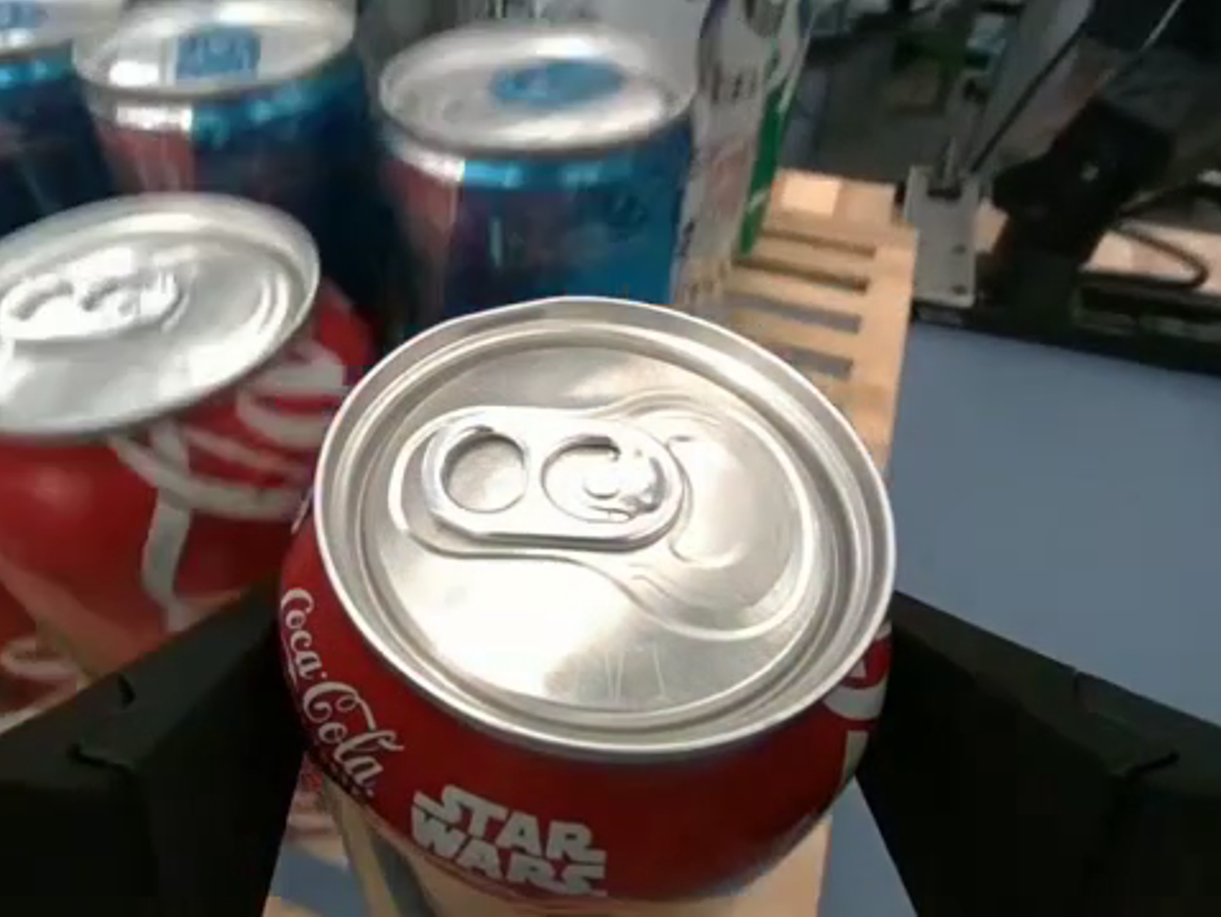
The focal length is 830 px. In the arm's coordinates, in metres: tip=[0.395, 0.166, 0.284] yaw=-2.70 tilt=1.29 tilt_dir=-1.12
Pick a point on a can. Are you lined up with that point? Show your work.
Can: pixel (581, 598)
Where the gripper would land if lowered straight down: (568, 610)
Error right in the picture: about -0.002 m
Error up in the picture: about -0.022 m
Picture right, in the arm's axes = (cos(yaw), sin(yaw)) = (cos(-2.70), sin(-2.70)) = (-0.904, -0.427)
Picture up, in the arm's axes = (-sin(yaw), cos(yaw)) = (0.427, -0.904)
Move = error right * picture right + error up * picture up = -0.002 * (-0.904, -0.427) + (-0.022) * (0.427, -0.904) = (-0.008, 0.021) m
Goal = tip + move = (0.395, 0.166) + (-0.008, 0.021) = (0.387, 0.187) m
Length of the move = sqrt((-0.008)^2 + 0.021^2) = 0.022 m
Lined up (within 0.02 m)? 0.022 >= 0.02, so no
